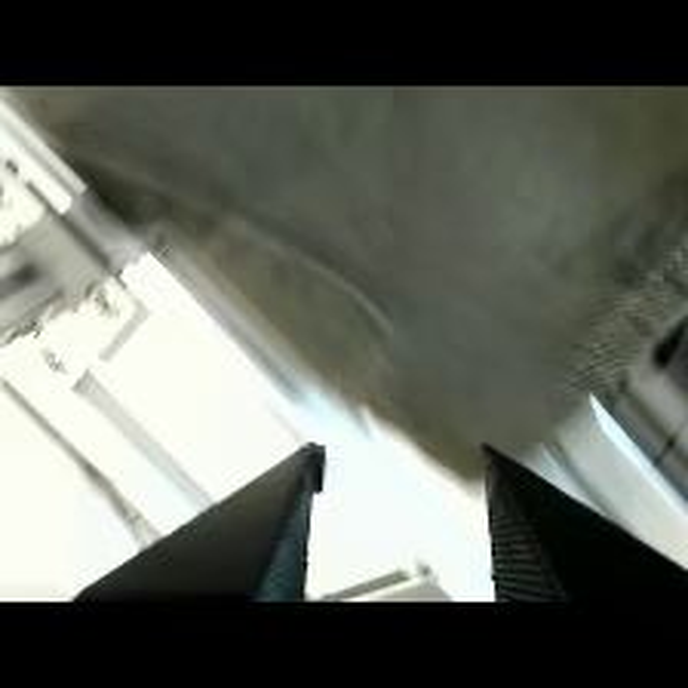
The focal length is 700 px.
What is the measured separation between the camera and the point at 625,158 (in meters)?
0.212

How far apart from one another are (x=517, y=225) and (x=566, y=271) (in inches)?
0.87

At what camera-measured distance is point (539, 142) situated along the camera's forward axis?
0.219 m

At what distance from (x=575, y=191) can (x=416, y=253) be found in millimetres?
54

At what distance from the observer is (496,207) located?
0.231 meters

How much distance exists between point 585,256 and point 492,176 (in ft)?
0.131

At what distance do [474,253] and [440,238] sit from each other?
0.041 ft

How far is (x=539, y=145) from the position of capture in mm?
219

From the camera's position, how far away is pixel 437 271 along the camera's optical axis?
24.5cm

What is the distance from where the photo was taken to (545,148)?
21.9cm

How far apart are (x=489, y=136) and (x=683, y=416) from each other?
0.120 meters

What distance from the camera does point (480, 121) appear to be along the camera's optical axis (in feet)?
0.730

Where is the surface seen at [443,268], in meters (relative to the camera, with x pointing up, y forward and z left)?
(0.039, 0.243, -0.050)

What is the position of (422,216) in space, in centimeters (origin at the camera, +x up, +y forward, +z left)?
(5.6, 23.9, -4.2)

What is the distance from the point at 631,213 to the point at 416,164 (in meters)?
0.069

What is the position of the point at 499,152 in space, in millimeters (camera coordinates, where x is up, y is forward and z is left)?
(73, 224, -64)

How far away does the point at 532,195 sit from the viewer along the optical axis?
22.6 cm

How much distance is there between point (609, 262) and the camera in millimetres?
229
